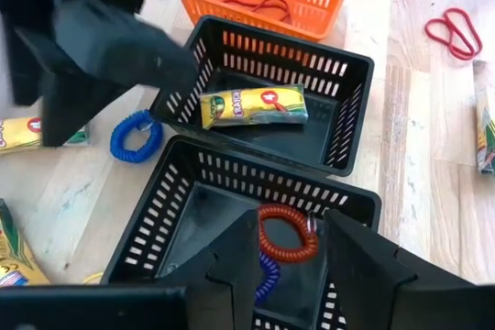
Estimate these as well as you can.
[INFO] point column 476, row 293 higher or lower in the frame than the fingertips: lower
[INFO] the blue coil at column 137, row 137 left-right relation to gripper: left
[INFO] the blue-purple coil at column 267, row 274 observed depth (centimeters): 22.3
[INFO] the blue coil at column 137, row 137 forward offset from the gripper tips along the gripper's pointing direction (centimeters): 16.8
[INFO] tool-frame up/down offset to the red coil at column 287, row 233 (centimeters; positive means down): 7.7
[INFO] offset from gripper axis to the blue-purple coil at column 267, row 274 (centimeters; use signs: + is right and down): -0.7, 9.6
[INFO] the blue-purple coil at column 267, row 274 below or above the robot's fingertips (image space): below
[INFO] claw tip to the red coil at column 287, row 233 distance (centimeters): 13.6
